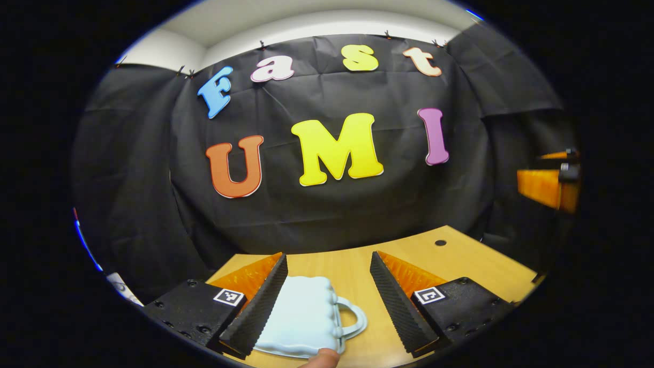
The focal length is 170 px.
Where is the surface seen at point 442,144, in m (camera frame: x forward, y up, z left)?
(0.633, 0.205, -0.521)

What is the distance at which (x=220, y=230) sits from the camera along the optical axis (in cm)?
69.7

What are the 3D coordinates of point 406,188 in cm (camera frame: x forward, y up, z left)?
(66.7, -2.1, -33.6)

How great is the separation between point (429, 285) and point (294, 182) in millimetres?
638

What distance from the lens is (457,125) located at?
0.62m

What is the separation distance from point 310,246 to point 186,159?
828 mm

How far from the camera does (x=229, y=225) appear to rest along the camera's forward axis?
0.70 meters

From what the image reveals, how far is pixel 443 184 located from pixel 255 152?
85.2cm

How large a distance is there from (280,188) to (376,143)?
1.439 feet

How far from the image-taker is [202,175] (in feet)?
2.28

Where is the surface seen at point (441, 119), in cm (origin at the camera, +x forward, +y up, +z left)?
(63.0, 35.3, -54.4)

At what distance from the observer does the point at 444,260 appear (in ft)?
1.49

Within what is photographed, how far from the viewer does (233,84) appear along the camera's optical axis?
2.242 feet

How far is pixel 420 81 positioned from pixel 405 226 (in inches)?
32.60

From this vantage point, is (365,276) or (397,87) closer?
(365,276)

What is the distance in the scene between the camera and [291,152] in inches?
26.55

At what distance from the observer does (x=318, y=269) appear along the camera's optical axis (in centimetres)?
57.5

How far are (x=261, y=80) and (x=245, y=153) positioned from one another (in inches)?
17.09

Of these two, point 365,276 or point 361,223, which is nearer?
point 365,276

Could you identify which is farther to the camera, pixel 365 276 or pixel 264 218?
pixel 264 218

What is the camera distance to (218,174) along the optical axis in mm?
695
